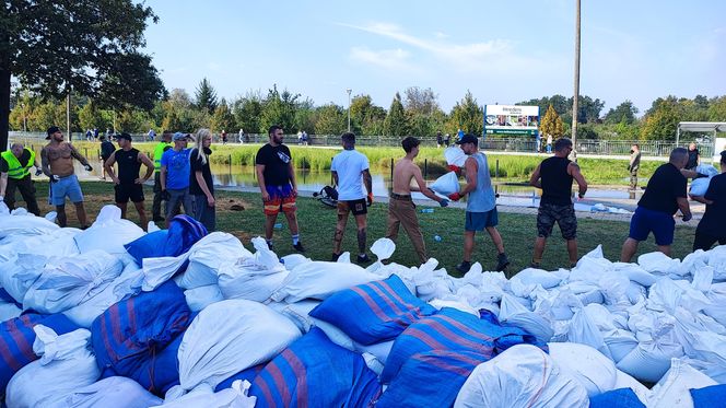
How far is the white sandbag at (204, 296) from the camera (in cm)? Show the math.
Opposite edges: (186, 303), (219, 287)
Actual size ~ 18.4 cm
Apparent size = sqrt((219 - 186)**2 + (303 - 287)**2) = 37 px
Focal length ~ 560 px
Distance from the camera = focal length * actual size / apparent size = 560 * 18.4 / 37 = 278.5 cm
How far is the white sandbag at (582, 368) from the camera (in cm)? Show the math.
Opposite edges: (562, 342), (611, 390)
Actual size ~ 26.0 cm
Apparent size = sqrt((611 - 562)**2 + (390 - 342)**2) = 69 px
Distance from the camera = focal length * actual size / apparent size = 560 * 26.0 / 69 = 211.0 cm
